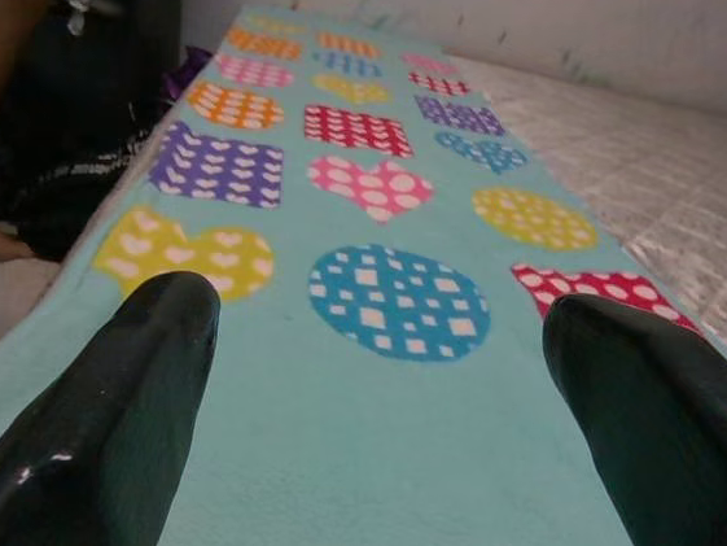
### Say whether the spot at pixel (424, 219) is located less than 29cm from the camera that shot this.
nope

